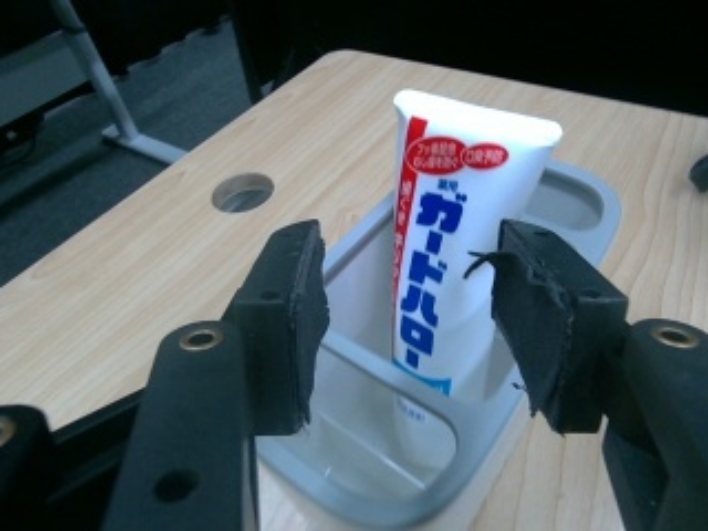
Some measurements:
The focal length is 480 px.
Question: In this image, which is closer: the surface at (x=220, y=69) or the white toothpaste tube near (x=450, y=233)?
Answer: The white toothpaste tube near (x=450, y=233)

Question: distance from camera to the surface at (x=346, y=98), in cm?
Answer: About 46.5cm

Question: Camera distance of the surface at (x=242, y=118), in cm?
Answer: About 46.0cm

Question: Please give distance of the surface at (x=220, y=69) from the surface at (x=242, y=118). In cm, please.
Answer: About 186.7cm

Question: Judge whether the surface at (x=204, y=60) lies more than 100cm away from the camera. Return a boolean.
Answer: True

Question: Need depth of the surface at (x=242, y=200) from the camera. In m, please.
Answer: About 0.380m

